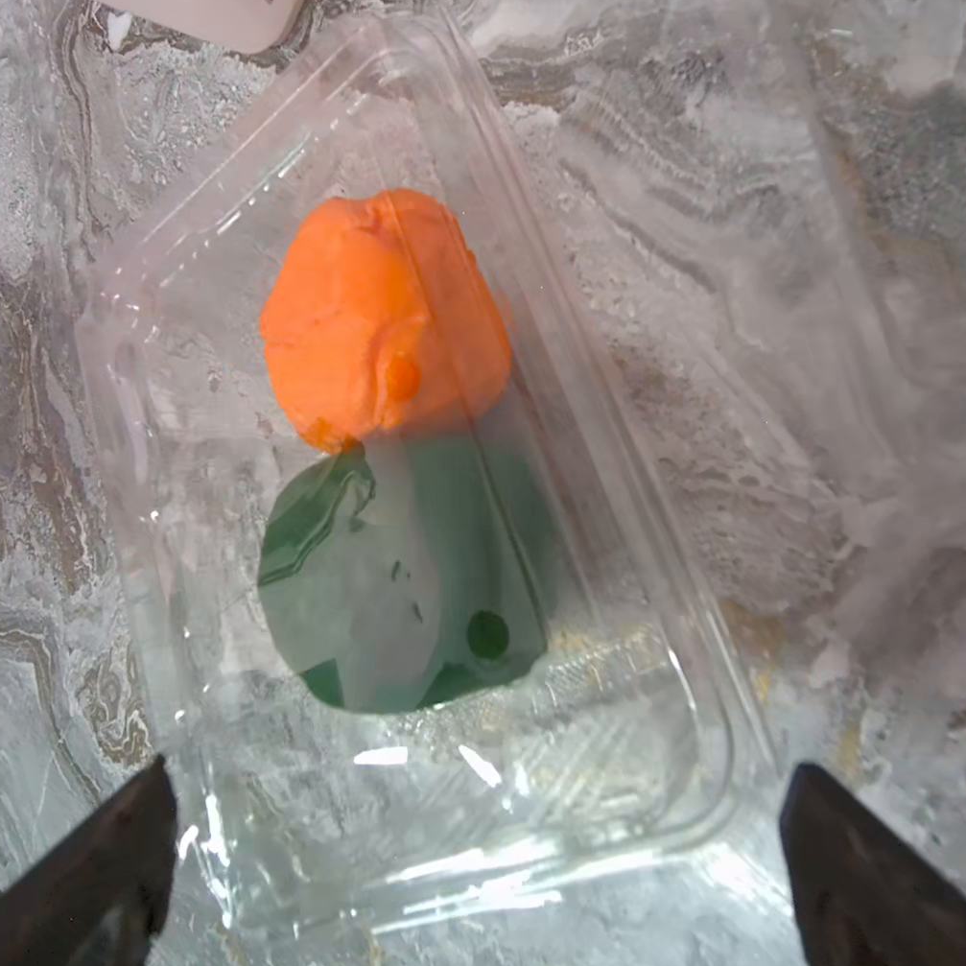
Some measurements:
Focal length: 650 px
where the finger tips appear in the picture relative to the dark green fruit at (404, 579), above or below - Below
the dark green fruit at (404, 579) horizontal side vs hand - Left
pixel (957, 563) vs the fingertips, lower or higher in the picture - Higher
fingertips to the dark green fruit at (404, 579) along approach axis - 2 inches
